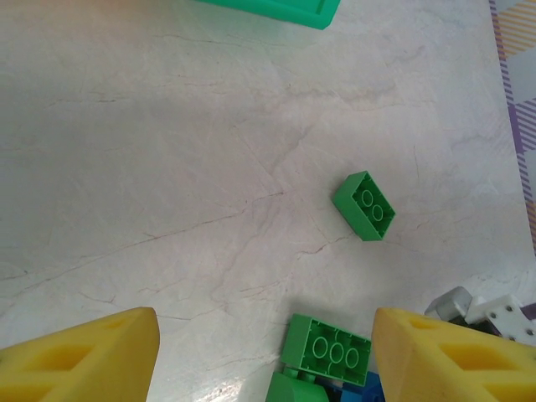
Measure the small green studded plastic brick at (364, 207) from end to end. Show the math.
True size: about 5.4 cm
Endpoints: (345, 180), (384, 236)
Apparent size = sqrt((384 - 345)^2 + (236 - 180)^2) = 68 px
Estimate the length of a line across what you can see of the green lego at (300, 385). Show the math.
True size: about 3.4 cm
Endpoints: (270, 385), (321, 385)
Apparent size = 321 - 270 = 51 px
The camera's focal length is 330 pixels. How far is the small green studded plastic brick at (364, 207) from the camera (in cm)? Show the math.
Depth = focal length * true size / apparent size = 330 * 5.4 / 68 = 26.2 cm
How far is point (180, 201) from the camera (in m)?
0.196
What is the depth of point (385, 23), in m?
0.354
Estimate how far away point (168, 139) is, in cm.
19.7
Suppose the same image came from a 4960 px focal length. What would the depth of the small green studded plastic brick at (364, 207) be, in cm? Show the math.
Depth = focal length * true size / apparent size = 4960 * 5.4 / 68 = 393.9 cm
